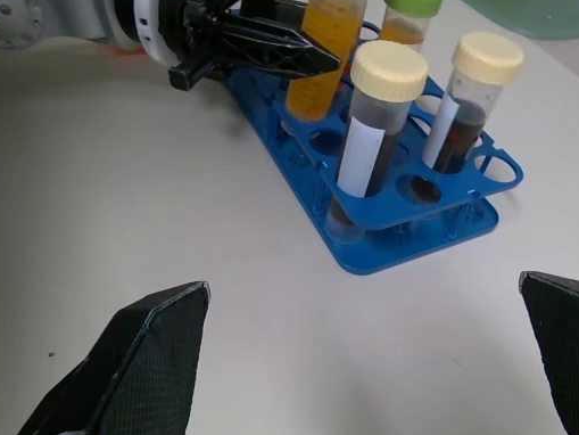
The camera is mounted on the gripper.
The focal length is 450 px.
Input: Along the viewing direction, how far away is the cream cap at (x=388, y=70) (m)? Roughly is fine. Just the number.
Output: 0.19
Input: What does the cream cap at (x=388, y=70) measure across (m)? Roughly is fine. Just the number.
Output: 0.03
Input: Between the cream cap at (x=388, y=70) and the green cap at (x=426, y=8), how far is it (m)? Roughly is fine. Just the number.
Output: 0.09
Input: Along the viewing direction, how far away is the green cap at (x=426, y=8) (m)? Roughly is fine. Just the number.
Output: 0.26
